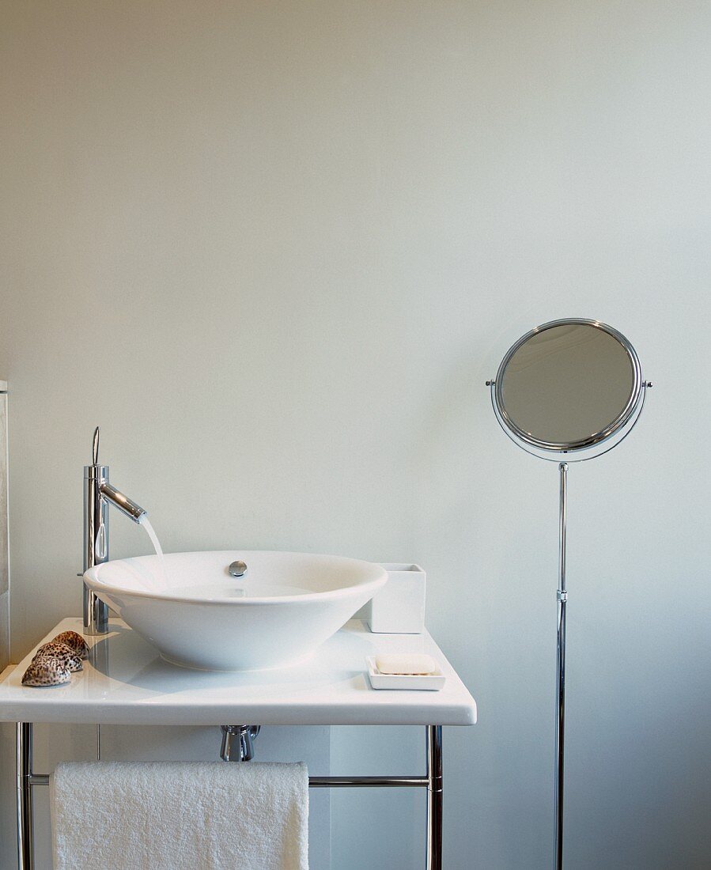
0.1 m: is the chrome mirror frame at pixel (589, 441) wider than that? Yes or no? Yes.
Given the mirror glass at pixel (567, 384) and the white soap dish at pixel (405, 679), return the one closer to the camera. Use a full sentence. The nearer to the camera, of the mirror glass at pixel (567, 384) and the white soap dish at pixel (405, 679), is the white soap dish.
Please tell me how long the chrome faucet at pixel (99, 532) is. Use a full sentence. At full length, the chrome faucet at pixel (99, 532) measures close to 0.31 m.
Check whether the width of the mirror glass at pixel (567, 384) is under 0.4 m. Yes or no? Yes.
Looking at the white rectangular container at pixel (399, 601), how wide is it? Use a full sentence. The estimated width of the white rectangular container at pixel (399, 601) is 0.08 m.
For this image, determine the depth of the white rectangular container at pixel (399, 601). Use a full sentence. The white rectangular container at pixel (399, 601) lies at roughly 1.83 m from the camera.
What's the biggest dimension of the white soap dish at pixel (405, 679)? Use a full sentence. At its longest, the white soap dish at pixel (405, 679) measures roughly 0.10 m.
